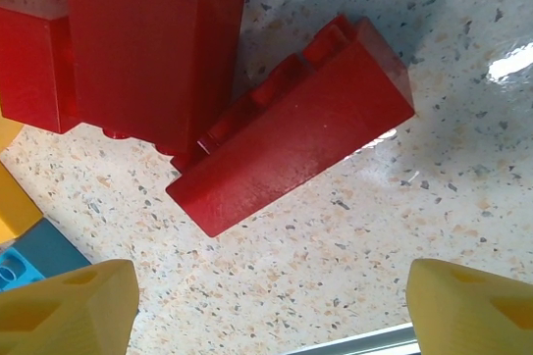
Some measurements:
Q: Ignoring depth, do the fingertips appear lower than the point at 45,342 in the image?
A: no
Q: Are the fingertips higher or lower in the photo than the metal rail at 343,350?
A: higher
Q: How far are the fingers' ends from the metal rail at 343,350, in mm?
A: approx. 93mm
